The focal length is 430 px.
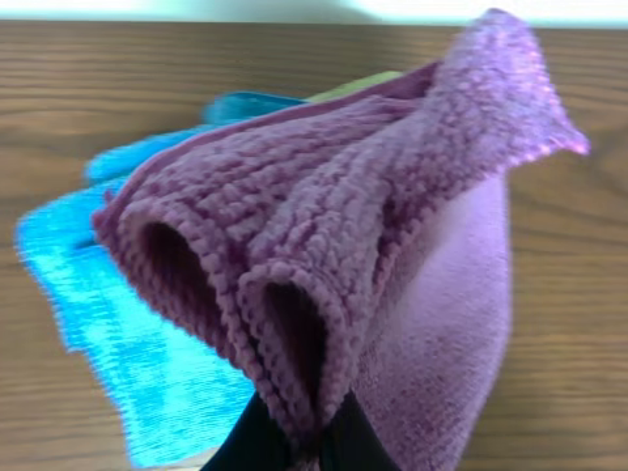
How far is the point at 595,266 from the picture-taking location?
0.280 meters

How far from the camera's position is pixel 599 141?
297 mm

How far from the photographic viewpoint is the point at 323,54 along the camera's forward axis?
289 mm

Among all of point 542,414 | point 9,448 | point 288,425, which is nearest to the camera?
point 288,425

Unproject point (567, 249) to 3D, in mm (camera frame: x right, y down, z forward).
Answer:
(165, 9, 280)

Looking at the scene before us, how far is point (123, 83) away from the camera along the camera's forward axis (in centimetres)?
26.8

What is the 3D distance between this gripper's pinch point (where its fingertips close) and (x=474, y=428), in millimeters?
203

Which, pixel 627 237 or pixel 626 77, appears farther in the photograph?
pixel 626 77

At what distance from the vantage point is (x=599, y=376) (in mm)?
266

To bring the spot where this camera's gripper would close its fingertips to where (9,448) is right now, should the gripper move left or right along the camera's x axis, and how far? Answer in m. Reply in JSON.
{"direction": "left", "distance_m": 0.164}

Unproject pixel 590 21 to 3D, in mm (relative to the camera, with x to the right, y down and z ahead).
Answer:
(204, -158, 316)

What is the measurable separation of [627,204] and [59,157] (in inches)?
14.57

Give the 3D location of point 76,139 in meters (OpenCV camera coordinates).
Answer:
(-0.147, -0.060, 0.258)

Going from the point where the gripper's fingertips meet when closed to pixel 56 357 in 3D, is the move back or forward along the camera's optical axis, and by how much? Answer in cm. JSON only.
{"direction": "forward", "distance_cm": 14.1}

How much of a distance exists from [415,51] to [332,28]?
59 millimetres

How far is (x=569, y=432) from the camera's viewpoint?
258mm

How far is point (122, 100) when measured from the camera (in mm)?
266

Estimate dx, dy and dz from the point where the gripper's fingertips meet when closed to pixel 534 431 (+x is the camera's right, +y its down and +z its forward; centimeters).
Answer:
(13.6, 8.3, 16.1)

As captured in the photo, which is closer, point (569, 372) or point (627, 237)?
point (569, 372)

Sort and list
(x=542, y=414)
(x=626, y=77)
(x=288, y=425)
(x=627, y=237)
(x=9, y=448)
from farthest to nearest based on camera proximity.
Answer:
(x=626, y=77)
(x=627, y=237)
(x=542, y=414)
(x=9, y=448)
(x=288, y=425)

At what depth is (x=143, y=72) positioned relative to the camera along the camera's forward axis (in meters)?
0.271

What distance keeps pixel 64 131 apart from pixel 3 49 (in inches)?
2.77

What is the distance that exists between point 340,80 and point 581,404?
25.5cm

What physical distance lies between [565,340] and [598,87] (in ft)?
0.594

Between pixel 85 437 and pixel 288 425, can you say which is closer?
pixel 288 425

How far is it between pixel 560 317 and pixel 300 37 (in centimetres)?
25.0

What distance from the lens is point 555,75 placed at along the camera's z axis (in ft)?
0.996
